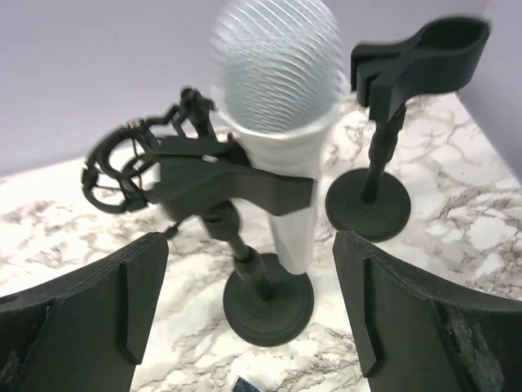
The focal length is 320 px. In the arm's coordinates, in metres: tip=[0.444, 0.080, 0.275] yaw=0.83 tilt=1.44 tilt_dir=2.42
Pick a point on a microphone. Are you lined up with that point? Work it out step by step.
Microphone: pixel (278, 93)
Spot straight below the gripper: (291, 335)
Error right in the image ~ 0.020 m, after correcting for the viewing angle (in raw pixels, the point is left of the landing spot)
Error up in the image ~ 0.035 m
Image right, in the arm's axes = (cos(yaw), sin(yaw)) = (cos(0.83), sin(0.83)) = (0.675, 0.738)
Image up, in the arm's axes = (-sin(yaw), cos(yaw)) = (-0.738, 0.675)
Move = error right * image right + error up * image up = 0.020 * (0.675, 0.738) + 0.035 * (-0.738, 0.675) = (-0.012, 0.038) m
Goal = tip + move = (0.444, 0.080) + (-0.012, 0.038) = (0.432, 0.118) m
Length of the move = sqrt((-0.012)**2 + 0.038**2) = 0.040 m
Lined up (within 0.02 m)? 0.040 >= 0.02, so no
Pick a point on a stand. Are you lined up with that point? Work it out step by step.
Stand: pixel (267, 300)
Spot straight below the gripper: (291, 335)
Error right in the image ~ -0.026 m
Error up in the image ~ 0.037 m
Image right, in the arm's axes = (cos(yaw), sin(yaw)) = (cos(0.83), sin(0.83)) = (0.675, 0.738)
Image up, in the arm's axes = (-sin(yaw), cos(yaw)) = (-0.738, 0.675)
Move = error right * image right + error up * image up = -0.026 * (0.675, 0.738) + 0.037 * (-0.738, 0.675) = (-0.045, 0.006) m
Goal = tip + move = (0.444, 0.080) + (-0.045, 0.006) = (0.399, 0.086) m
Length of the move = sqrt((-0.045)**2 + 0.006**2) = 0.045 m
Lined up (within 0.02 m)? 0.045 >= 0.02, so no
